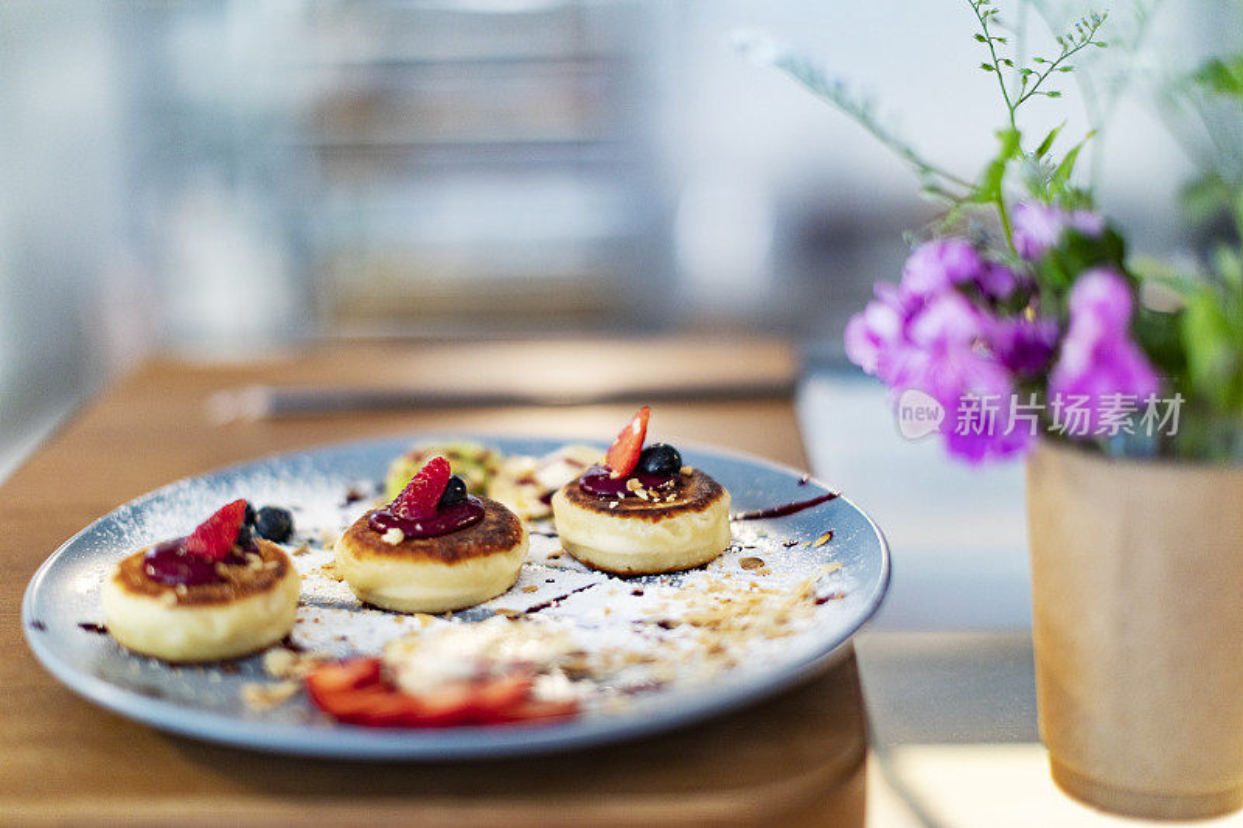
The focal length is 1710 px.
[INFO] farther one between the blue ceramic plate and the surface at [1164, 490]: blue ceramic plate
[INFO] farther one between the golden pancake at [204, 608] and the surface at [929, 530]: surface at [929, 530]
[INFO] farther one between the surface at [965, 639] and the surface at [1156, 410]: surface at [965, 639]
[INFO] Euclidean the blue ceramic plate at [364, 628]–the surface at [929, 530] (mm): 265
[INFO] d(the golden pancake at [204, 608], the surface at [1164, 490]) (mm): 282
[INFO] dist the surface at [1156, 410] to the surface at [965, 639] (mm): 166
